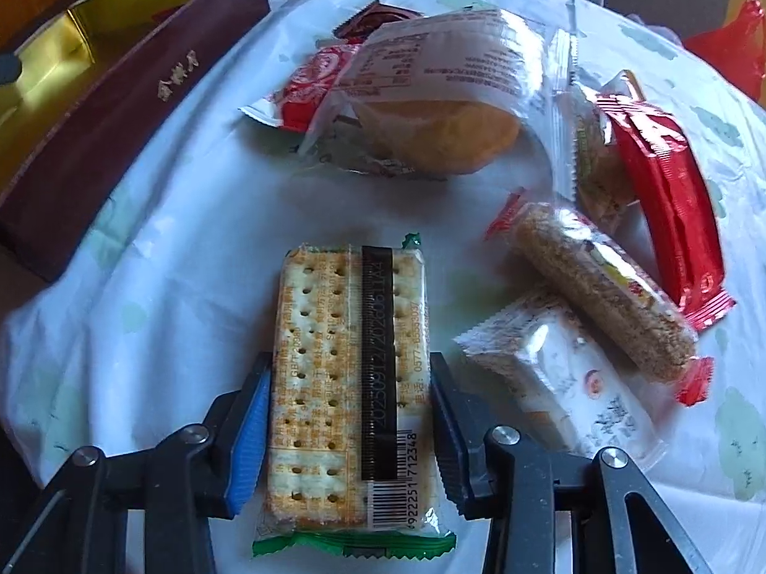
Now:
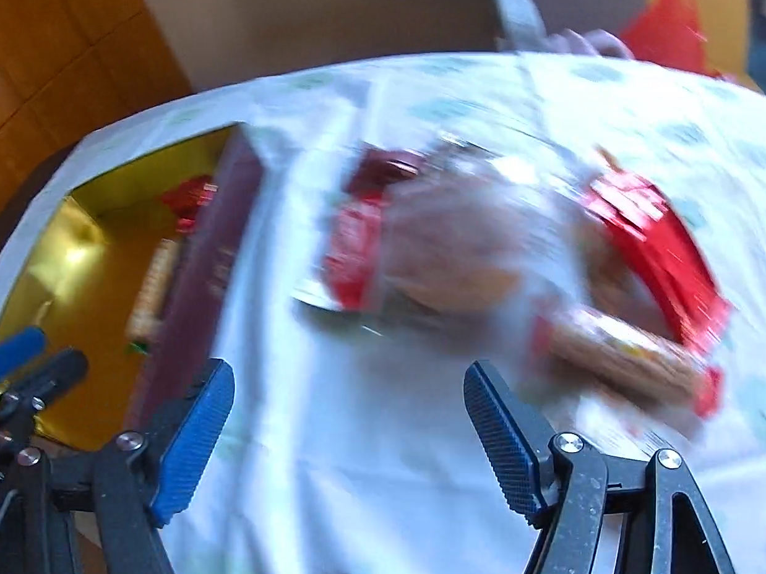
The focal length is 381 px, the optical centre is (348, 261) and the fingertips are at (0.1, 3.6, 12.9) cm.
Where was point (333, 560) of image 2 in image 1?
[165, 415]
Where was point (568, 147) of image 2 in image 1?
[594, 76]
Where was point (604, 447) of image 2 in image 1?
[551, 386]
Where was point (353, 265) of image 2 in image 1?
[311, 89]
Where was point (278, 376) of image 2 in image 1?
[187, 181]
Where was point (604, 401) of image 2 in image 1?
[564, 328]
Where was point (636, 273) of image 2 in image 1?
[638, 199]
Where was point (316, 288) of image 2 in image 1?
[266, 106]
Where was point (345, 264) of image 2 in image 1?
[305, 87]
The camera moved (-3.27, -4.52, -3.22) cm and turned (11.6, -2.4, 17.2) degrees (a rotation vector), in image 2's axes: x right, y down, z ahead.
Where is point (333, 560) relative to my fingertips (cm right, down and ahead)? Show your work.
Match in image 1: (165, 415)
Lens distortion: too large to triangulate
Depth ≈ 13.9 cm
Right of the camera ≈ -0.7 cm
Down from the camera ≈ 14.2 cm
Offset = (right, down, depth) − fingertips = (-0.7, 14.2, 13.9) − (0.1, 3.6, 12.9) = (-0.8, 10.6, 1.0) cm
Between the fingers? no
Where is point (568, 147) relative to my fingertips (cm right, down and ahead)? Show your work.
Match in image 1: (594, 76)
Lens distortion: too large to triangulate
Depth ≈ 26.3 cm
Right of the camera ≈ 18.0 cm
Down from the camera ≈ -9.3 cm
Offset = (right, down, depth) − fingertips = (18.0, -9.3, 26.3) − (0.1, 3.6, 12.9) = (17.9, -12.9, 13.4) cm
Between the fingers? no
